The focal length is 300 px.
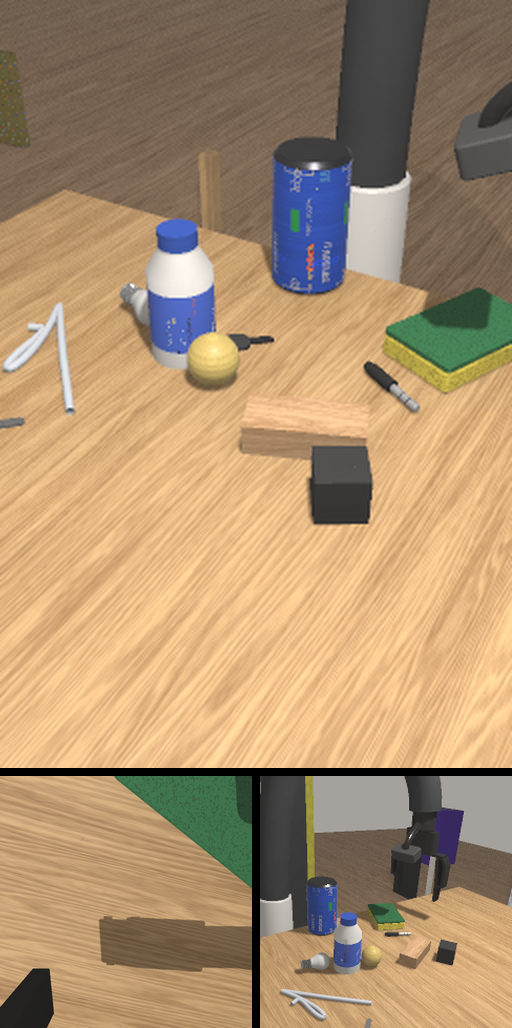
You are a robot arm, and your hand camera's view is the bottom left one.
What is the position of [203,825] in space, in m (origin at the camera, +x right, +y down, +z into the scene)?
(0.037, -0.037, 0.143)

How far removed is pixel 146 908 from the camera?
0.610 feet

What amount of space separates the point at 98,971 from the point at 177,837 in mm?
101

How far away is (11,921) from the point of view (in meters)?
0.197

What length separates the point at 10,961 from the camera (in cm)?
20.7

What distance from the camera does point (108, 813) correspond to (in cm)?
16.9

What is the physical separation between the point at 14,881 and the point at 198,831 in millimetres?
112

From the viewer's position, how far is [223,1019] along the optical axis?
0.209 metres

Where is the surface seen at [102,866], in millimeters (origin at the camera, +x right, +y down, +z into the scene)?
(-14, -21, 179)

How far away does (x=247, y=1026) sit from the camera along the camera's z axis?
0.210 m

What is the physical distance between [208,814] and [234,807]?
0.041 feet

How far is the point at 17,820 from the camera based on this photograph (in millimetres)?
175

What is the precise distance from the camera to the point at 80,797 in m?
0.167

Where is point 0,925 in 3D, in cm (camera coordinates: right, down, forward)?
(-7.8, 1.5, 19.8)

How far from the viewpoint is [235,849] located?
0.145 meters

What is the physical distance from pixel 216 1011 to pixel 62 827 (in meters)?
0.157
